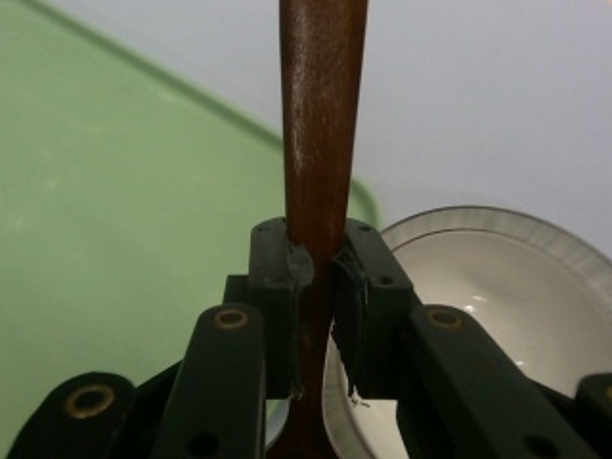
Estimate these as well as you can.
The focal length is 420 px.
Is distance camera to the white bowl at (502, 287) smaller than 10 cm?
no
